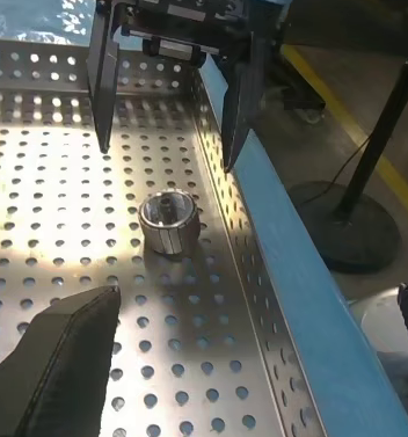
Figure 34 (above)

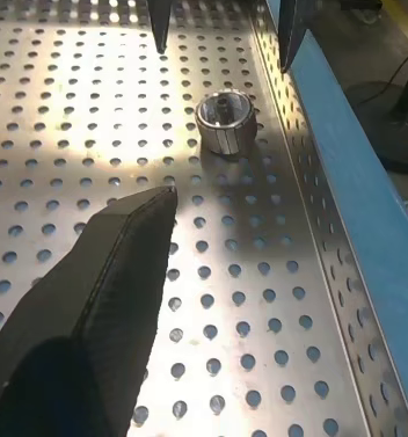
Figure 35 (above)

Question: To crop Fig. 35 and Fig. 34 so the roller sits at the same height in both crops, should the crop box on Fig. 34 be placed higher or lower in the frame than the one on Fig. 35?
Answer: lower

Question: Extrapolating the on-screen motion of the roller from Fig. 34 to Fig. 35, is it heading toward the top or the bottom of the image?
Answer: the top

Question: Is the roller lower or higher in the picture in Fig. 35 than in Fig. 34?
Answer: higher

